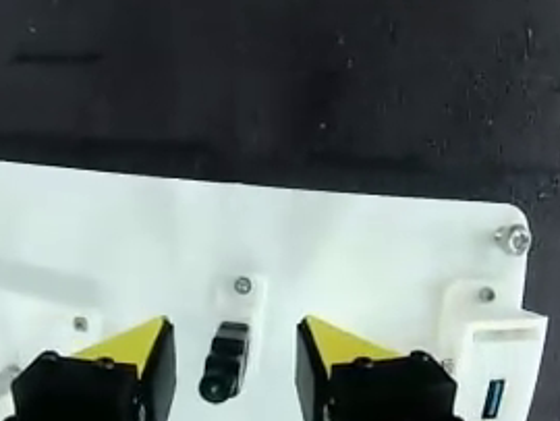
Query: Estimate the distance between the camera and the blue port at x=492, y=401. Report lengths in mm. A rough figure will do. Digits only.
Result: 109
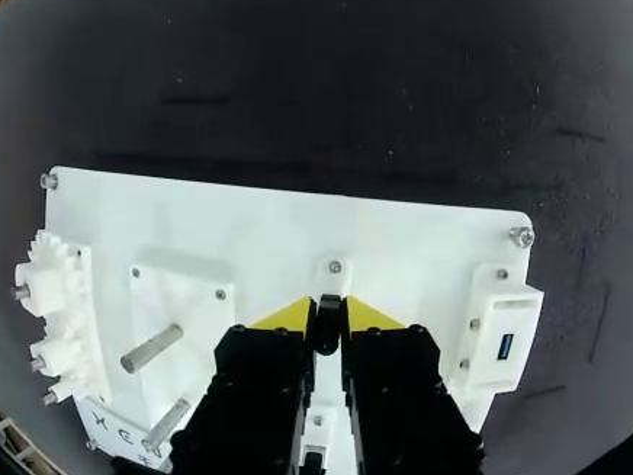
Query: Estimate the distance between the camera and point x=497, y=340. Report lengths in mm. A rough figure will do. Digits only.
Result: 109
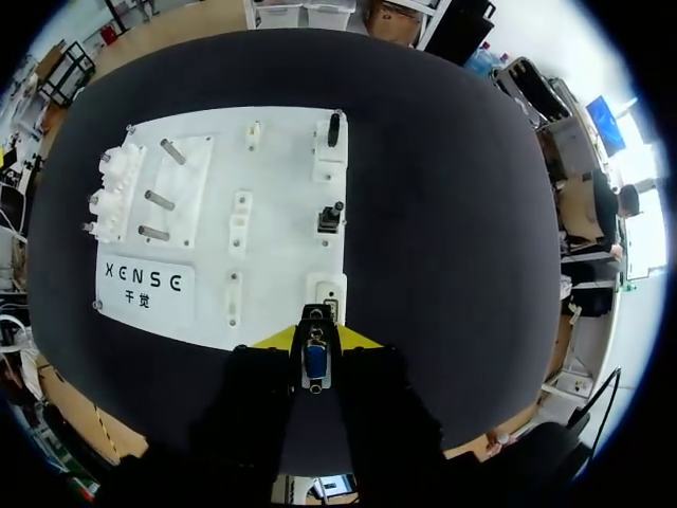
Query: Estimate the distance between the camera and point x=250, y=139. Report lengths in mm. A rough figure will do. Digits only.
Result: 189
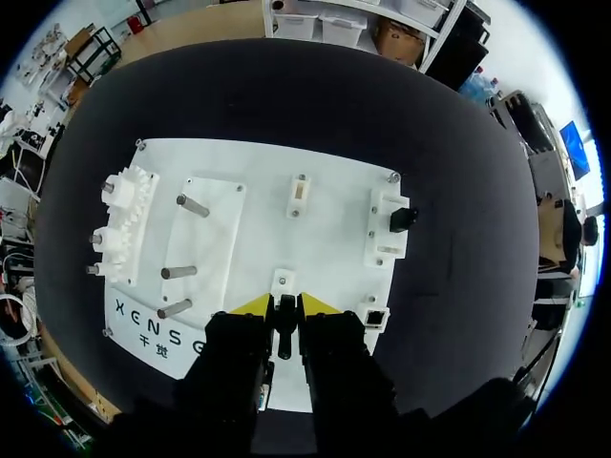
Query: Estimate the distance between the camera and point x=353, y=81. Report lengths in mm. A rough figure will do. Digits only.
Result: 202
